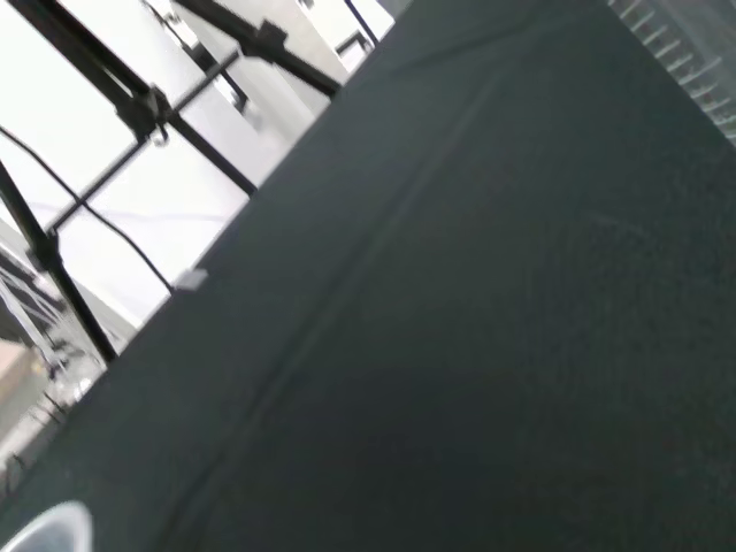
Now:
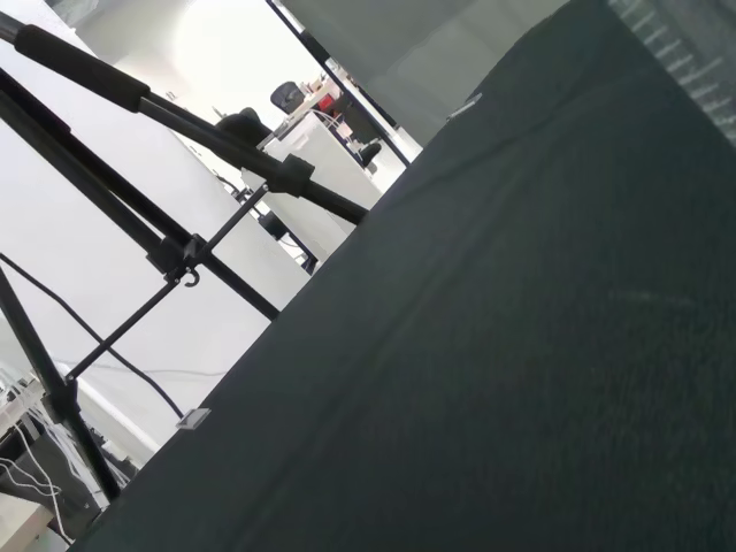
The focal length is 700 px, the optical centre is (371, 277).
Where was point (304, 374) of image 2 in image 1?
[304, 250]
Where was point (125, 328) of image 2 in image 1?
[100, 183]
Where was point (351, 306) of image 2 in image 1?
[341, 189]
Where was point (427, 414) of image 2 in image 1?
[432, 300]
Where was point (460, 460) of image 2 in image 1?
[465, 340]
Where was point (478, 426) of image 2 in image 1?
[479, 314]
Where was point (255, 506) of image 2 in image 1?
[281, 363]
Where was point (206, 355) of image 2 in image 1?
[142, 196]
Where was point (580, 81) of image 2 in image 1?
out of view
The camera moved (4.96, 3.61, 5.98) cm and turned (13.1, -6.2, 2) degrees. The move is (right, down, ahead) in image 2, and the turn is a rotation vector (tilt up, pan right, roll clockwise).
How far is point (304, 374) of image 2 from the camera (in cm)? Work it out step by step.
In image 1: (304, 250)
Lens distortion: small
Without the rotation = (304, 250) rotated by (-13.1, 6.2, -2) degrees = (382, 413)
Disparity in x = 382 - 304 = 78 px
Pixels from centre = 382 - 371 = 11 px
Depth = (focal length * move right - pixels from centre * move ahead) / disparity = (700 * 4.96 - 11 * 5.98) / 78 = (3472 - 65.78) / 78 = 3406.22 / 78 = 43.7 cm
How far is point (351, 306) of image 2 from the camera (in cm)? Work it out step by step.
In image 1: (341, 189)
Lens distortion: small
Without the rotation = (341, 189) rotated by (-13.1, 6.2, -2) degrees = (417, 350)
Disparity in x = 417 - 351 = 66 px
Pixels from centre = 417 - 371 = 46 px
Depth = (focal length * move right - pixels from centre * move ahead) / disparity = (700 * 4.96 - 46 * 5.98) / 66 = (3472 - 275.08) / 66 = 3196.92 / 66 = 48.4 cm
